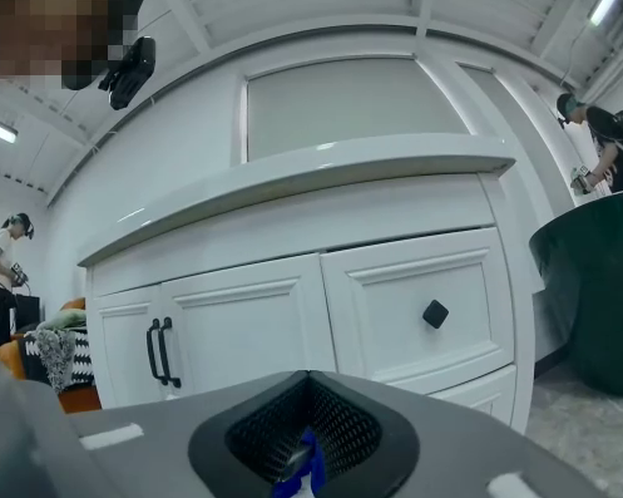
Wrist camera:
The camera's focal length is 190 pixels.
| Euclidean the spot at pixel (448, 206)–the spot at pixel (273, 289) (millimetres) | 287 |
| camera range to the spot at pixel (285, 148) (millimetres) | 1119 |
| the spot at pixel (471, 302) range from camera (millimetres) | 216 |
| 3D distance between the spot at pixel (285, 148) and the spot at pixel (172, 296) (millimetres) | 1100 |
